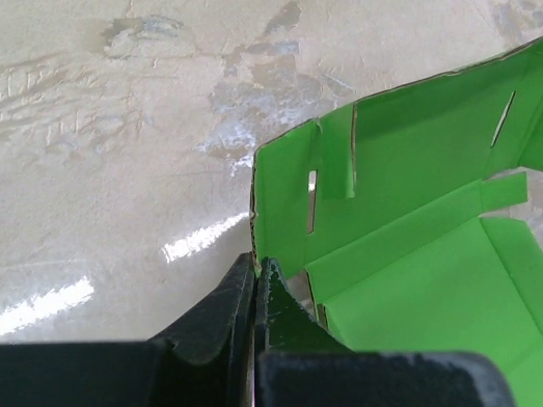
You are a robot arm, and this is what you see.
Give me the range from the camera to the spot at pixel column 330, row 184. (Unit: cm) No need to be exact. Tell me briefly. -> Along the camera's viewing axis, the spot at pixel column 330, row 184 is 15 centimeters out.
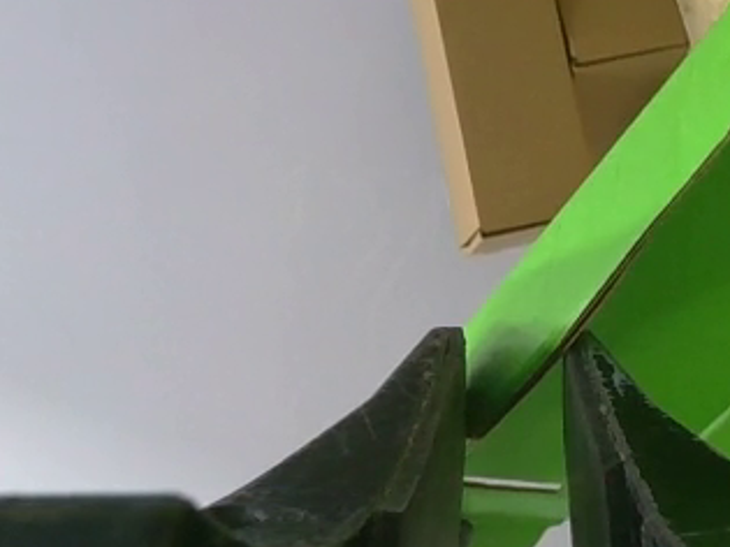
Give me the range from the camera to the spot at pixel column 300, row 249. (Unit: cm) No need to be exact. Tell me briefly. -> Along the camera's viewing axis, the spot at pixel column 300, row 249 is 74 centimeters out.
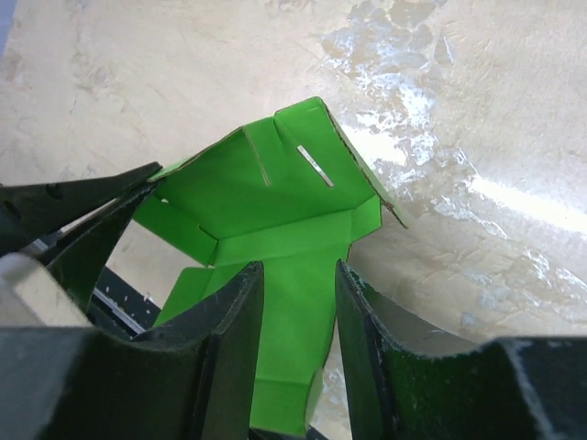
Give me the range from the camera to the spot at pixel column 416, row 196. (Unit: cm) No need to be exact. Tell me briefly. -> Along the camera's viewing axis, the spot at pixel column 416, row 196 is 24 centimeters out.
